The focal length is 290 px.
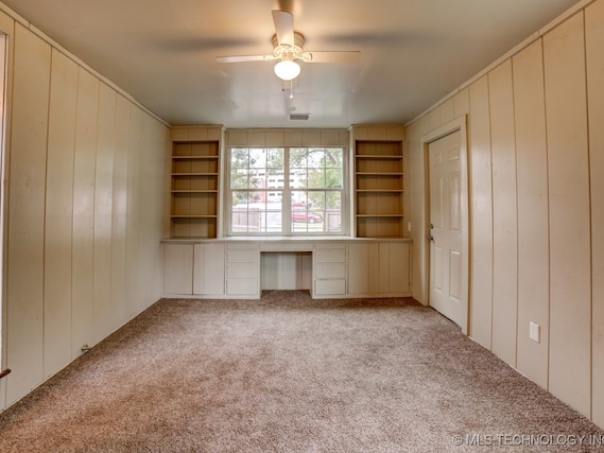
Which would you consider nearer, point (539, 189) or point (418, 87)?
point (539, 189)

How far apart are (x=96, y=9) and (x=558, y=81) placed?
291cm

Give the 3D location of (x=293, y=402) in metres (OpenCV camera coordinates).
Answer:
(-0.05, 1.10, 1.80)

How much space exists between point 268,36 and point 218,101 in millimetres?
1387

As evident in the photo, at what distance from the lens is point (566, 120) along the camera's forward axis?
1.75 m

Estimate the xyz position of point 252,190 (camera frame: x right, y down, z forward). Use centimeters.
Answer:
(-77, -56, 448)

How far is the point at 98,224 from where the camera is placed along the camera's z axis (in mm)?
2667

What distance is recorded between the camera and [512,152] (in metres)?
2.19

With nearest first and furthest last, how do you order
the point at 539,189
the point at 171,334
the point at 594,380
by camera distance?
the point at 594,380, the point at 539,189, the point at 171,334

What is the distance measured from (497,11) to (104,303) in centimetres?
381

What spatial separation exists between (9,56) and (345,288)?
376cm

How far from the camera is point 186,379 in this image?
2.07 metres

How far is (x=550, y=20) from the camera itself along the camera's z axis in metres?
1.82

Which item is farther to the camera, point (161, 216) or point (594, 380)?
point (161, 216)

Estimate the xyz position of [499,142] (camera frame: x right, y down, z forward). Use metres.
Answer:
(1.61, -0.68, 2.33)

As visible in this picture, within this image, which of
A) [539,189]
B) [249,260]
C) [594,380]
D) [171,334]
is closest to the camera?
[594,380]

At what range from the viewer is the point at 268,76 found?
269 centimetres

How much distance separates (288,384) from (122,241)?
2271mm

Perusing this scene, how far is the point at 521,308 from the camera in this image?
211 cm

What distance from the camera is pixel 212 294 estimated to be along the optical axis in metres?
4.00

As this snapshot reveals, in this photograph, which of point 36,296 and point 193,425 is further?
point 36,296

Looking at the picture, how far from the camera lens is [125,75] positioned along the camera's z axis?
2675 mm

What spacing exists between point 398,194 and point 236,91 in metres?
2.71
